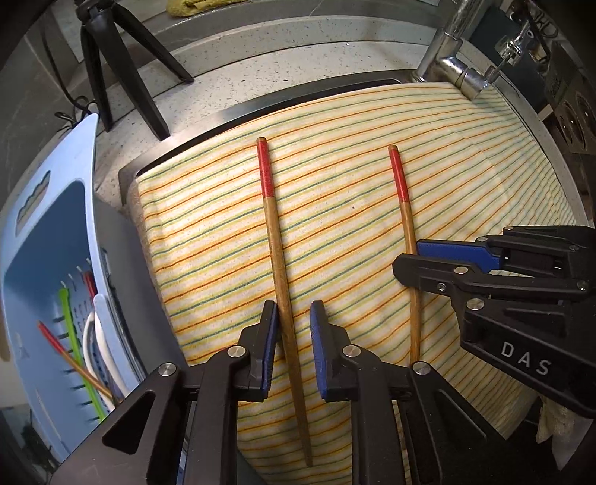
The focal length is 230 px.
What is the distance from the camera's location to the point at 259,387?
6.6 centimetres

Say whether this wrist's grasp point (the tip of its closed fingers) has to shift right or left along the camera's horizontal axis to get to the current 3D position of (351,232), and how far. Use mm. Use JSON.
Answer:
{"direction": "right", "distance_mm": 35}

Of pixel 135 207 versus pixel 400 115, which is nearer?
pixel 135 207

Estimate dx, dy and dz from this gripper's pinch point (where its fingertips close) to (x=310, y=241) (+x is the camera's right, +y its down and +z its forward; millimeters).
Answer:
(10, -38, 4)

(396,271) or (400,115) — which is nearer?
(396,271)

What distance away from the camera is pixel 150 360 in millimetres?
86

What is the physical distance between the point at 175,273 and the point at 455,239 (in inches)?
7.59

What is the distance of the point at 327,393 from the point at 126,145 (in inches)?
11.32

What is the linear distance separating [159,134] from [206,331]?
19.3cm

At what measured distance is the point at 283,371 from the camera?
0.116 metres

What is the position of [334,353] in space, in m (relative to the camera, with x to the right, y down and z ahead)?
(0.016, 0.041, 0.081)

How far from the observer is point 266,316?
10.7 centimetres

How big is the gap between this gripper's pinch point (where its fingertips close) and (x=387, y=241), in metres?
0.071

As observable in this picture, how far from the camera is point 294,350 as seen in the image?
118 millimetres

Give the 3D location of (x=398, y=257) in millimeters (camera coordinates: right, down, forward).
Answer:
(61, 6, 123)

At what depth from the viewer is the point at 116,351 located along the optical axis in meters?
0.066

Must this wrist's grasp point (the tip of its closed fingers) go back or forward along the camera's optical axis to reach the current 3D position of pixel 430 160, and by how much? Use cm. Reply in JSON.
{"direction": "forward", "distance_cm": 2.3}

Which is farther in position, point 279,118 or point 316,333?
point 279,118

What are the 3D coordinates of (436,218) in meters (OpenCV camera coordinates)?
(0.104, -0.021, 0.143)

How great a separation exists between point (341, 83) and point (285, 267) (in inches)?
8.96

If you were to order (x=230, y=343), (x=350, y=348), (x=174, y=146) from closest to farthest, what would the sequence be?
1. (x=350, y=348)
2. (x=230, y=343)
3. (x=174, y=146)

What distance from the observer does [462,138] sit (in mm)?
162

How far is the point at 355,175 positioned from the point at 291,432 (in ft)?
0.564

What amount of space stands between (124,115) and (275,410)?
1.150ft

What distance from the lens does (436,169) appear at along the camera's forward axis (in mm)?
152

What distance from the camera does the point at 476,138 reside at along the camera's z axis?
6.52 inches

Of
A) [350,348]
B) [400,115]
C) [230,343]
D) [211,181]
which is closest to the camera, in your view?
[350,348]
